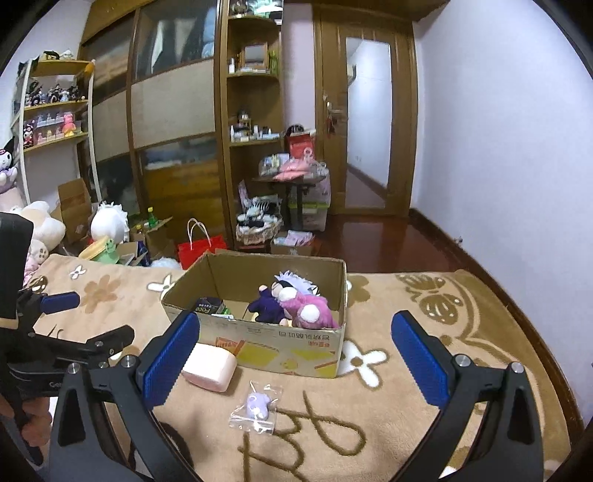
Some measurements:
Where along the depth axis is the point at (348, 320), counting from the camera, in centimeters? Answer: 37.8
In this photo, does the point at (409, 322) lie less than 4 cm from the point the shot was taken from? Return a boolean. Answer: false
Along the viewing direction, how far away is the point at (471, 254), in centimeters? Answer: 119.4
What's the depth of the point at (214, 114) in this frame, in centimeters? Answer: 111.4
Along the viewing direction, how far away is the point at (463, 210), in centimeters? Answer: 126.6
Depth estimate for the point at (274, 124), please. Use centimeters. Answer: 137.4
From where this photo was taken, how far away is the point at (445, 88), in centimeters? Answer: 114.3
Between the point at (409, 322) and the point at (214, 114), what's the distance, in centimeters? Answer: 140.3
